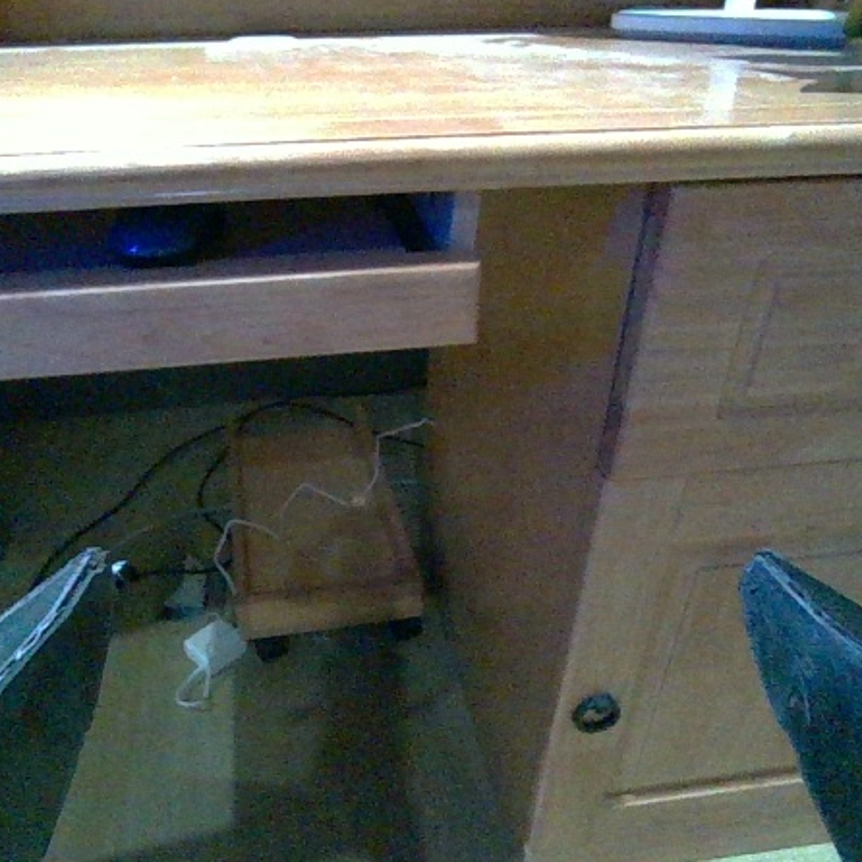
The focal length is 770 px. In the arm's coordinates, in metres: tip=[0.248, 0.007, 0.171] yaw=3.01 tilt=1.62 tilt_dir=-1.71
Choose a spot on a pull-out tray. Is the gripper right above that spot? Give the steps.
Pull-out tray: pixel (107, 319)
Where the gripper would land: (418, 644)
Error right in the picture ≈ -0.130 m
Error up in the picture ≈ 0.269 m
Picture right, in the arm's axes = (cos(yaw), sin(yaw)) = (cos(3.01), sin(3.01)) = (-0.991, 0.131)
Picture up, in the arm's axes = (-sin(yaw), cos(yaw)) = (-0.131, -0.991)
Move = error right * picture right + error up * picture up = -0.130 * (-0.991, 0.131) + 0.269 * (-0.131, -0.991) = (0.094, -0.284) m
Goal = tip + move = (0.248, 0.007) + (0.094, -0.284) = (0.342, -0.277) m
Length of the move = sqrt(0.094^2 + (-0.284)^2) = 0.299 m
Lined up (within 0.02 m)? 0.299 >= 0.02, so no
